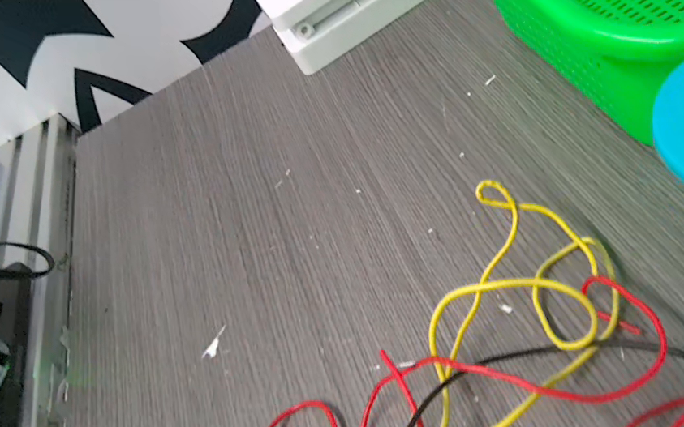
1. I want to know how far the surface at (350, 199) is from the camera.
Roughly 37 centimetres.
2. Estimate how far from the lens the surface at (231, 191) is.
Roughly 43 centimetres.
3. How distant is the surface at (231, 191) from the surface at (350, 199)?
Roughly 10 centimetres.
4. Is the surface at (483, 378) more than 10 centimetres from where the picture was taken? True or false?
True.
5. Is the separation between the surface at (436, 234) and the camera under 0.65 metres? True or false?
True.
